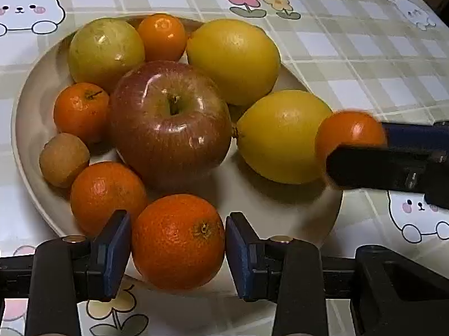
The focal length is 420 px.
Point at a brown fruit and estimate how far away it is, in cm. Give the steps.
Pixel: (63, 160)
Edge pixels: (45, 181), (79, 139)
Apparent span = sqrt((79 - 45)^2 + (181 - 139)^2) = 54 px
Actual span: about 2.6 cm
Depth = focal length * actual span / apparent span = 420 * 2.6 / 54 = 20.2 cm
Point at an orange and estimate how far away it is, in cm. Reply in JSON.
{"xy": [179, 241], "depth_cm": 12.4}
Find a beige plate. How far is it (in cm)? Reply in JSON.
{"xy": [27, 128], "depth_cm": 21.6}
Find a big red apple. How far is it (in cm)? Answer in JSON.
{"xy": [170, 120], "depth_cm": 17.5}
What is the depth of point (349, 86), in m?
0.339
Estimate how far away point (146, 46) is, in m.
0.250
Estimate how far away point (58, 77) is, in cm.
24.9
